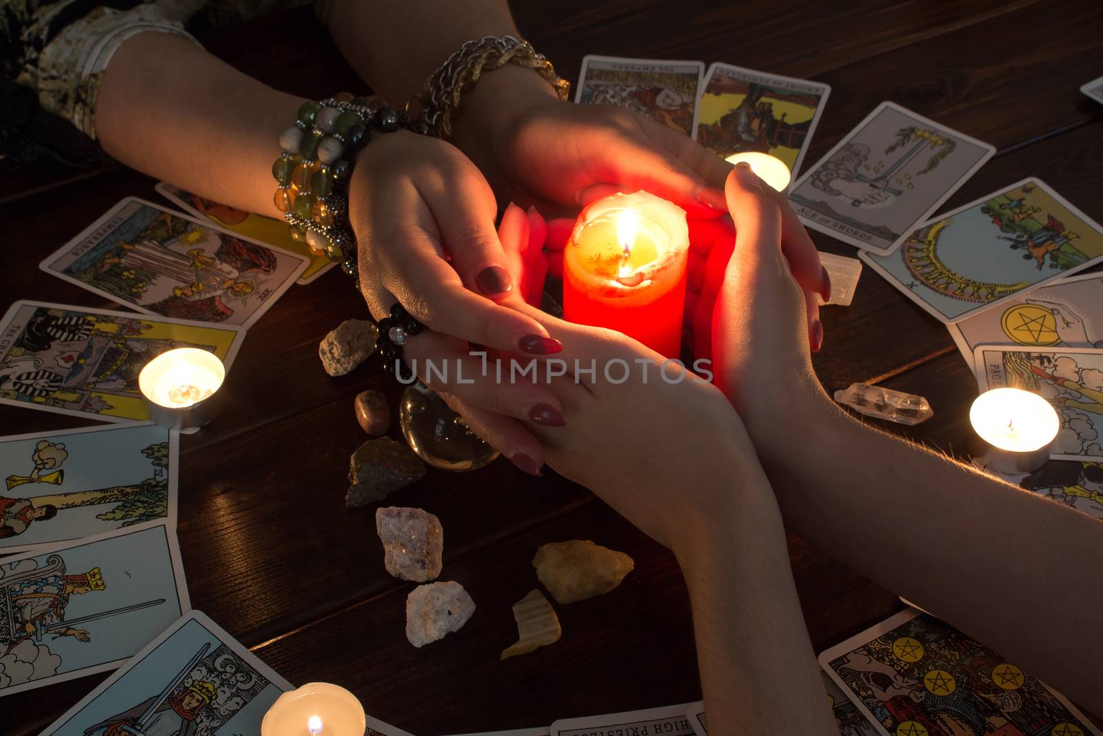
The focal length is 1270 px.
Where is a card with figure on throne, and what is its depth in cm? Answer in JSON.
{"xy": [176, 265], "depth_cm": 59.8}
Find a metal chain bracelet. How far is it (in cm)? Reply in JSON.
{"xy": [469, 76], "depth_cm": 59.2}
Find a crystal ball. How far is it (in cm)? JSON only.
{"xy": [440, 432], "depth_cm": 52.1}
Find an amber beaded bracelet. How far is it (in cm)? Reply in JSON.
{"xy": [325, 172], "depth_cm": 55.4}
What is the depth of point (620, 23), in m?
0.713
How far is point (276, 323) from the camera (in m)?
0.573
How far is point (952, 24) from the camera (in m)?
0.699
